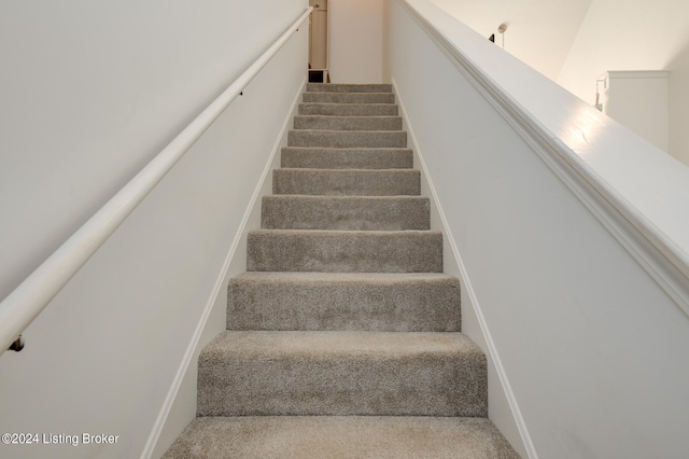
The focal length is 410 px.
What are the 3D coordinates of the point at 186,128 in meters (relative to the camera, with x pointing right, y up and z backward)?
(-0.38, 0.24, -0.98)

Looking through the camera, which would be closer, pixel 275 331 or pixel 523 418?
pixel 523 418

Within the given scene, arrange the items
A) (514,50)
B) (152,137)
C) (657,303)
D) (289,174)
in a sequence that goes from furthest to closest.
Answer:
(514,50)
(289,174)
(152,137)
(657,303)

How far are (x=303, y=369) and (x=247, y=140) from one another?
3.34 feet

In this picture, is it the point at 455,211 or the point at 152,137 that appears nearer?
the point at 152,137

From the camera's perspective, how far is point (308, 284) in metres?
1.45

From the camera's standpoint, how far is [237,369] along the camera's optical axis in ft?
3.90

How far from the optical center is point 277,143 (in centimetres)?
236

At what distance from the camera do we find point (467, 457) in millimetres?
974

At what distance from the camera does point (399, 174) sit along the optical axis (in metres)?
2.20

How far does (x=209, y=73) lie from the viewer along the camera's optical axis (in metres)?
1.26

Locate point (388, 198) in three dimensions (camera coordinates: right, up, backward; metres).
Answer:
(0.21, 0.15, -1.97)

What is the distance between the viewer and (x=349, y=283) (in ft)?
4.73

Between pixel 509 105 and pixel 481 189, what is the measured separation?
0.34m

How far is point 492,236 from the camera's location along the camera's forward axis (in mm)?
1171

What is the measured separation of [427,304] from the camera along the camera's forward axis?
1.44m

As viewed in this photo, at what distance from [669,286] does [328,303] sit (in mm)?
1042

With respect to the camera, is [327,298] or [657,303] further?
[327,298]

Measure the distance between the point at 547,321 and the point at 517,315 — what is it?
146mm

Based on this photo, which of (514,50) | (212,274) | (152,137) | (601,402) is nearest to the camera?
(601,402)

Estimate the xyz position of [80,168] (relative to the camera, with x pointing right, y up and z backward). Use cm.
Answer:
(-46, 10, -71)

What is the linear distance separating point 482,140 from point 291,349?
2.82 ft

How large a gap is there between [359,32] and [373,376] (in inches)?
195
